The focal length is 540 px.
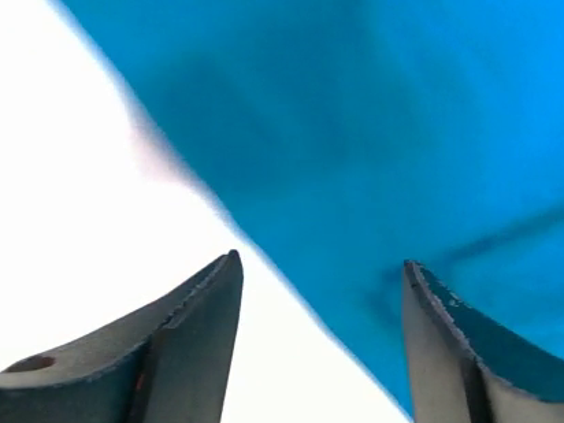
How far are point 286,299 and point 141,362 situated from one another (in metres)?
0.143

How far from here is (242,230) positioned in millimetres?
208

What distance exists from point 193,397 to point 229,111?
0.111 meters

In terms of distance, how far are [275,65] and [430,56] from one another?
54mm

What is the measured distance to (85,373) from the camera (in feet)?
0.239

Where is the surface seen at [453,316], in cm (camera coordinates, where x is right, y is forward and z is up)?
(3.2, 9.8, -2.0)

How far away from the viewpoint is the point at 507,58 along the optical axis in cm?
18.5

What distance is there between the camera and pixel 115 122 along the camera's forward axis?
7.48 inches

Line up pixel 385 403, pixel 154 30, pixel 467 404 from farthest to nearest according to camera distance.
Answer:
1. pixel 385 403
2. pixel 154 30
3. pixel 467 404

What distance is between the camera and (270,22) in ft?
0.585

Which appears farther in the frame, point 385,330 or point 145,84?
point 385,330

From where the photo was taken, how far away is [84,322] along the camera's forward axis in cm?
22.0

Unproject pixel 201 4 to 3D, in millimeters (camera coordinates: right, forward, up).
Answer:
(-25, 175, 67)

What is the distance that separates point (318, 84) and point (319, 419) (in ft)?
0.506

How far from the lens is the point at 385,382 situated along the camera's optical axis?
24.2 cm

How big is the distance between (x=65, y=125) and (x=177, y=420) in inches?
5.04

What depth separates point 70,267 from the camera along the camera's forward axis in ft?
0.691

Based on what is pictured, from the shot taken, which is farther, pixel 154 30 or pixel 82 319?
pixel 82 319

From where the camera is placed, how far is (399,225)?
209mm

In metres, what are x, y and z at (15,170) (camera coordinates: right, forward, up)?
(-0.091, 0.195, 0.014)

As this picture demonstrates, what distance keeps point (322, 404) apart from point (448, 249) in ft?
0.305

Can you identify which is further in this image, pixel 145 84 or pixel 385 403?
pixel 385 403

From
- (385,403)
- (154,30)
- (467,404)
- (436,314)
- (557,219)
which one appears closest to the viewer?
(467,404)
